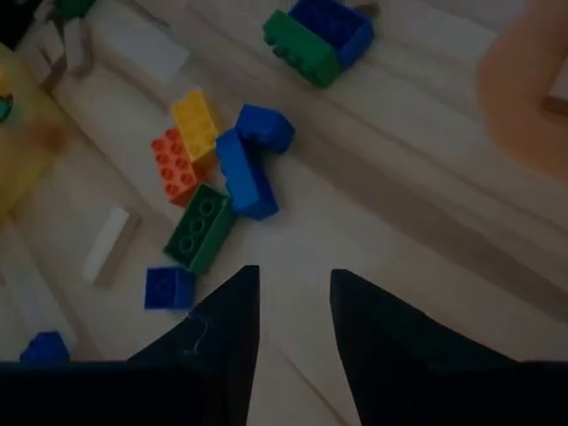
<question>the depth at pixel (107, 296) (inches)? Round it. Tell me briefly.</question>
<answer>Roughly 13 inches.</answer>
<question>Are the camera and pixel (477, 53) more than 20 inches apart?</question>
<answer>no</answer>
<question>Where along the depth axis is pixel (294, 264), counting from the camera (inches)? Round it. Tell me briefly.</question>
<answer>11 inches, roughly.</answer>
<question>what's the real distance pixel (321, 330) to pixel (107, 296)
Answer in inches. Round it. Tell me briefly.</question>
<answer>8 inches</answer>
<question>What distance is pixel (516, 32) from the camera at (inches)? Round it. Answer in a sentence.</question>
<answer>I'd estimate 10 inches.</answer>
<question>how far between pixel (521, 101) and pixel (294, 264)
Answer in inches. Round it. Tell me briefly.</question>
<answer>Close to 7 inches.</answer>
